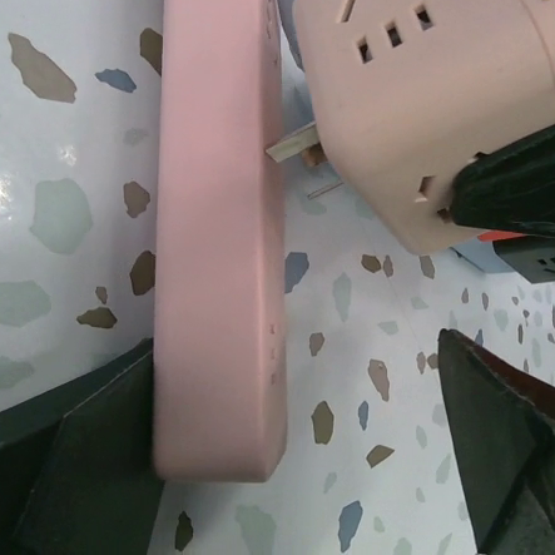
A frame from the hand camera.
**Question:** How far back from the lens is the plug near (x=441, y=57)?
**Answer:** Estimated at 3.4 inches.

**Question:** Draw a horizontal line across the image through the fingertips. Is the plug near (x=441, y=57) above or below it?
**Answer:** In the image, the plug near (x=441, y=57) is above the fingertips.

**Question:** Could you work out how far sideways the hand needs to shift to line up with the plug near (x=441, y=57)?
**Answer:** For the plug near (x=441, y=57): 1.0 inches right.

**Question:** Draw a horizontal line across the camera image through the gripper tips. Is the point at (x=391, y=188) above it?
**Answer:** Yes.

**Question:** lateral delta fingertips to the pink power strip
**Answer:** Roughly 0.8 inches left.

